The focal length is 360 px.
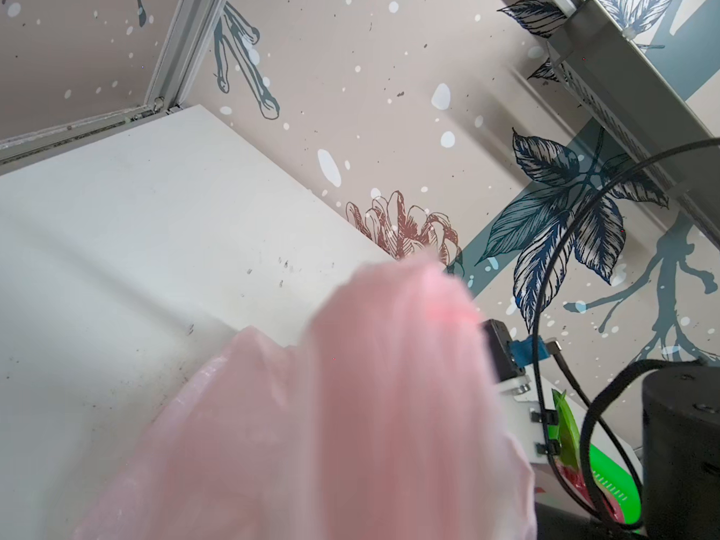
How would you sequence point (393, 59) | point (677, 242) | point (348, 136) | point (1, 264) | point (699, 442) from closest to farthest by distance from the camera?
point (699, 442) < point (1, 264) < point (393, 59) < point (348, 136) < point (677, 242)

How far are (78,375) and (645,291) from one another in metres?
0.85

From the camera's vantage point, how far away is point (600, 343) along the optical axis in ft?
2.50

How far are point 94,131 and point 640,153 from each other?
2.180 feet

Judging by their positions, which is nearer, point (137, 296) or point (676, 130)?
point (137, 296)

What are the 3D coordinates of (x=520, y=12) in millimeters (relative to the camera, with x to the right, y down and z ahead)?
(217, -329, 512)

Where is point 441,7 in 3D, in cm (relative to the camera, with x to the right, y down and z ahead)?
(11.1, -34.0, 51.3)

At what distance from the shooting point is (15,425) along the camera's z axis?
7.36 inches

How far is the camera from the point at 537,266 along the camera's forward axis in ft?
2.28

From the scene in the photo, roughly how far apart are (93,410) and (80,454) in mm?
25

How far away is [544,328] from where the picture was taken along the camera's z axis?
75.6 centimetres

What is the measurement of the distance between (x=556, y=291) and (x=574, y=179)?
8.11 inches

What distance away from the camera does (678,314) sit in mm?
717

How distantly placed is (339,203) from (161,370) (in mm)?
449

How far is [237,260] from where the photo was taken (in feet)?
1.29

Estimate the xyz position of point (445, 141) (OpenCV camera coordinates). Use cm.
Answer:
(13.6, -19.4, 59.9)

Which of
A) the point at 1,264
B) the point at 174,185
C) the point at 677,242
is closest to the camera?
the point at 1,264

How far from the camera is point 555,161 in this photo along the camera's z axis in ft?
1.99

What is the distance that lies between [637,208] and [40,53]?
2.727ft

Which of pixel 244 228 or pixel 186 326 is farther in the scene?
pixel 244 228

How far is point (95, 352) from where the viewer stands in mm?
238

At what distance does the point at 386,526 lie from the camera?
0.17 meters

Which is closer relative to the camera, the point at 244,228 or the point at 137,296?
the point at 137,296
